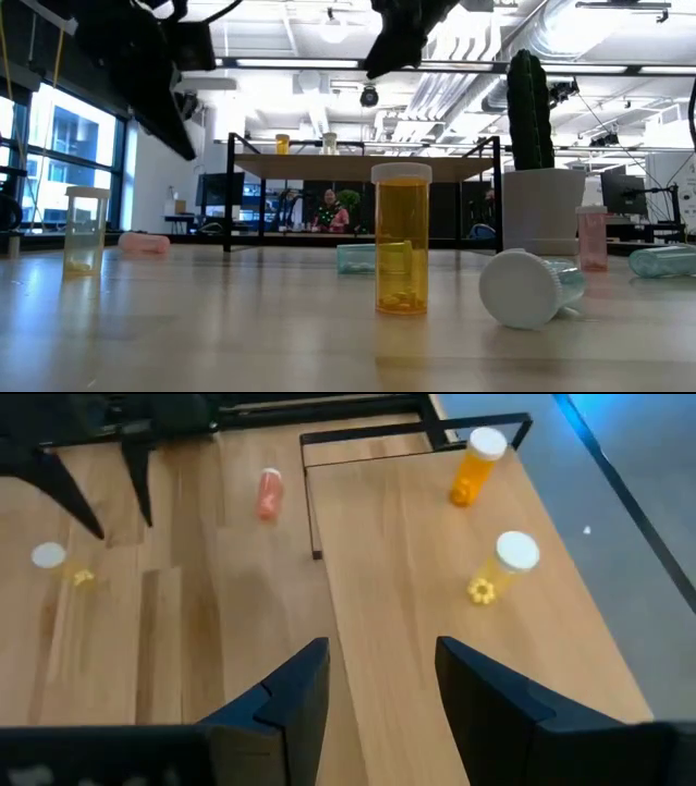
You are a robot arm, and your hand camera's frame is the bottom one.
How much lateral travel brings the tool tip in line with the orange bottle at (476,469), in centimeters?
right: 8.0 cm
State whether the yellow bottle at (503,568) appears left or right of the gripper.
right
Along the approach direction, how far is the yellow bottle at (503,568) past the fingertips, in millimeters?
108 mm
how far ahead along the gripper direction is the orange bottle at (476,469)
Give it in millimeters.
184 mm
